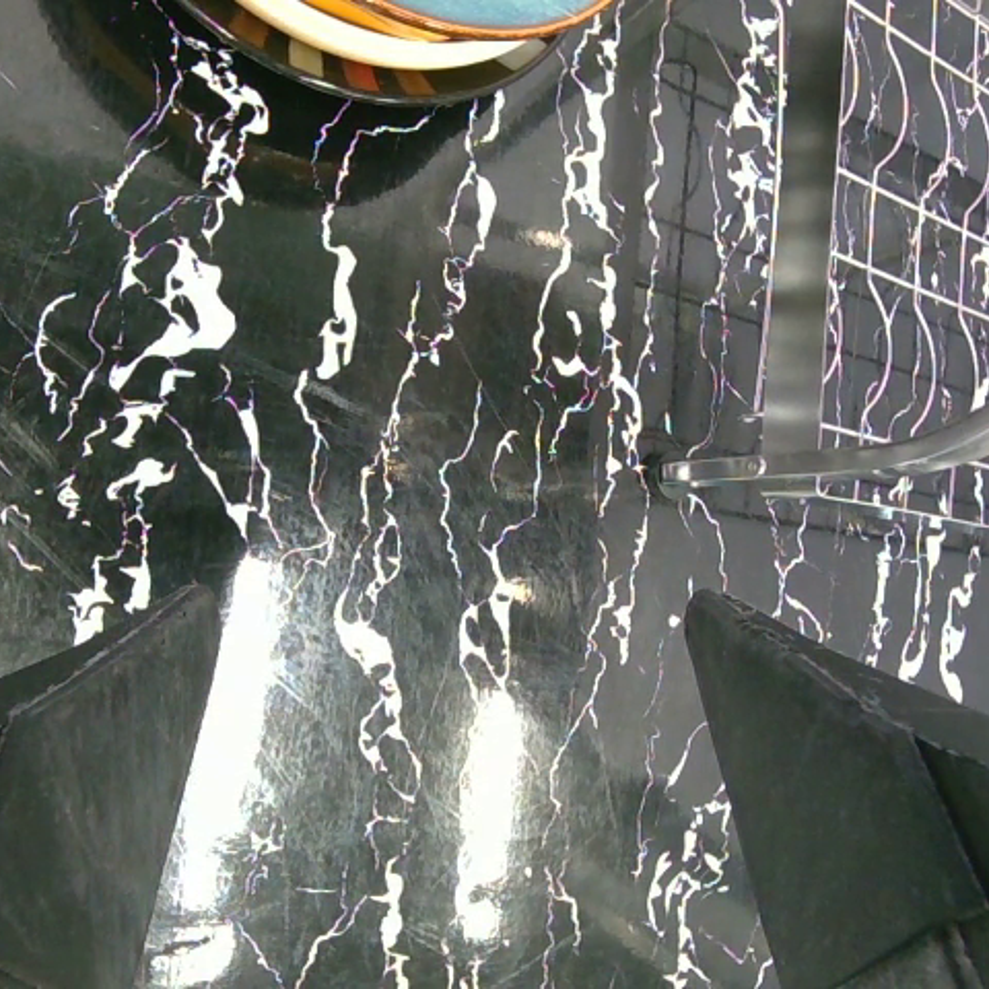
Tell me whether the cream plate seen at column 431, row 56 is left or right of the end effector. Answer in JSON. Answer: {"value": "left"}
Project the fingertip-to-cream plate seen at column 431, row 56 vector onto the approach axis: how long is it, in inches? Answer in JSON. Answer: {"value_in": 8.5}
